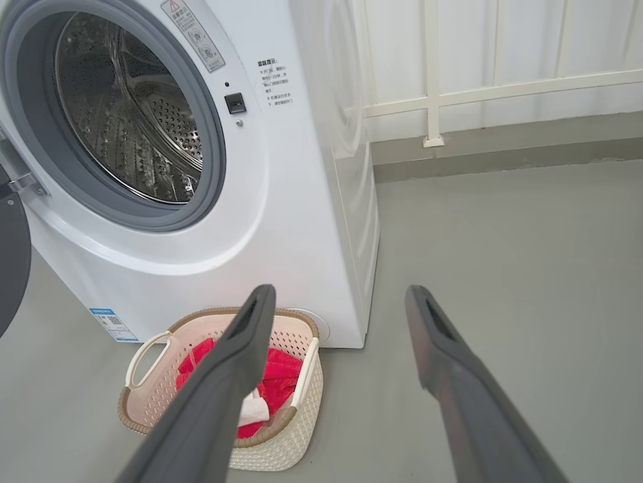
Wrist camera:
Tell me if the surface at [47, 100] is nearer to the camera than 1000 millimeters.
yes

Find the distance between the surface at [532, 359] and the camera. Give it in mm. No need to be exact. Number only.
540

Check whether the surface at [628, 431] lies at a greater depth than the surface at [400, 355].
no

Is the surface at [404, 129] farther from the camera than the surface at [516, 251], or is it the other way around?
surface at [404, 129]

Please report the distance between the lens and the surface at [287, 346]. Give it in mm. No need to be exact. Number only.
599

